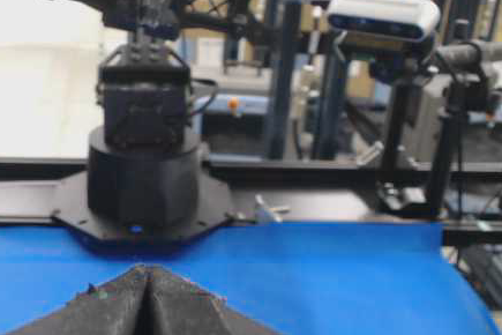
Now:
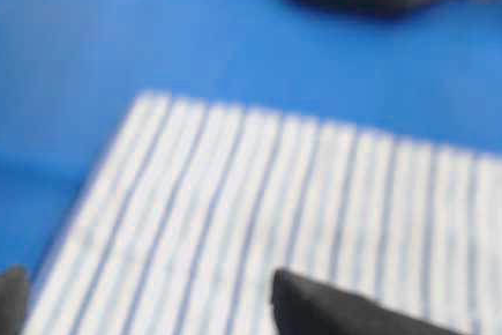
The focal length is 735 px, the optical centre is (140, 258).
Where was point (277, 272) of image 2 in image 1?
moved
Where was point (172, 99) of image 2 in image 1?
out of view
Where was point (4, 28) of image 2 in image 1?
out of view
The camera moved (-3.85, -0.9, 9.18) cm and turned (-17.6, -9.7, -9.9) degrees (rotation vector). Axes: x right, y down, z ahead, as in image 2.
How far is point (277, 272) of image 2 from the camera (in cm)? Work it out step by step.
Same point in image 1: it moved, so can't triangulate
Depth ≈ 16.1 cm
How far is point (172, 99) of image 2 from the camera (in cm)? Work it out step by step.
Same point in image 1: out of view, so can't triangulate
Depth ≈ 53.8 cm
